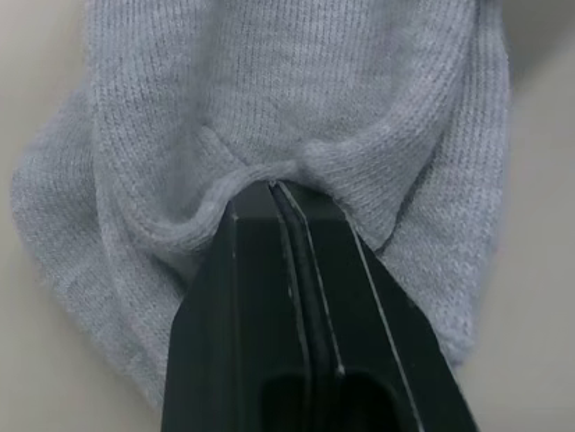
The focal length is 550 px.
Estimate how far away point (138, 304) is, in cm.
8.7
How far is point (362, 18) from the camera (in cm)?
10.7
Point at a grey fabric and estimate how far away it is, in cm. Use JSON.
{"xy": [319, 50], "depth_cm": 10.7}
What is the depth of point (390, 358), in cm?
5.7
